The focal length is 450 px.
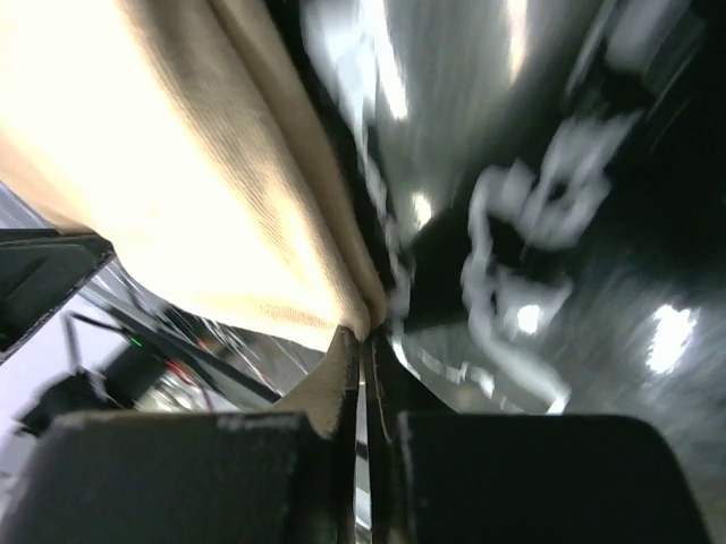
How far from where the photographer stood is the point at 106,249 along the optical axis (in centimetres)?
23.7

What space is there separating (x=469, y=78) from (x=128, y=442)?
0.064 meters

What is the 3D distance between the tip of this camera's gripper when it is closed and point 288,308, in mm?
28

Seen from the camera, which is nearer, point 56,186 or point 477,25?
point 477,25

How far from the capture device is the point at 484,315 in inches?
4.31

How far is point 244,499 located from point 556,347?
0.089m

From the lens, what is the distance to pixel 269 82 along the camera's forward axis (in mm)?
87

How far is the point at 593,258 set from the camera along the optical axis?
0.256ft

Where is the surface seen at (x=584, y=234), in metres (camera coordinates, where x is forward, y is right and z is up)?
(0.075, 0.037, 0.007)

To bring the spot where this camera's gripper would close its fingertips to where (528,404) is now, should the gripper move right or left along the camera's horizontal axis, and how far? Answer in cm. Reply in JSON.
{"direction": "right", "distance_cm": 4.9}

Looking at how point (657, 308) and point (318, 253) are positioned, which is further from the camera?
point (318, 253)

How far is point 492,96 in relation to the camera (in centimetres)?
6.7

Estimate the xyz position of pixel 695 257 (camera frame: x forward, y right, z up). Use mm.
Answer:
(67, 50, 3)

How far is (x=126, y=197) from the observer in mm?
174

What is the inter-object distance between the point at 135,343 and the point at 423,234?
0.517 meters

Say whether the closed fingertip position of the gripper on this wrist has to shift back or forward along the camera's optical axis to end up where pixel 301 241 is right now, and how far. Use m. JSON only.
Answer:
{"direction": "back", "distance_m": 0.038}

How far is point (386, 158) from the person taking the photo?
0.294ft

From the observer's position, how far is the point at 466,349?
0.127 metres

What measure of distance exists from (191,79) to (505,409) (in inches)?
4.92

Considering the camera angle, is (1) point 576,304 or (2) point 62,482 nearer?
(2) point 62,482

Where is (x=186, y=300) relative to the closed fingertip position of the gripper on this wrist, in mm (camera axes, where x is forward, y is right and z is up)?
(53, -81, 8)

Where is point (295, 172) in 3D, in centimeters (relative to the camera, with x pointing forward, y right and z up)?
(10.0, -1.6, 2.3)

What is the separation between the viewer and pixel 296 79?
86 millimetres

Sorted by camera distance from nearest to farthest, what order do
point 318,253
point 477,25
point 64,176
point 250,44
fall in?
point 477,25 < point 250,44 < point 318,253 < point 64,176

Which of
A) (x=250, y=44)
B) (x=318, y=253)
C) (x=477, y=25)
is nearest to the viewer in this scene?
(x=477, y=25)

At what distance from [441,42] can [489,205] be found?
0.030 metres

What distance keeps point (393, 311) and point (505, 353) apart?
0.116 ft
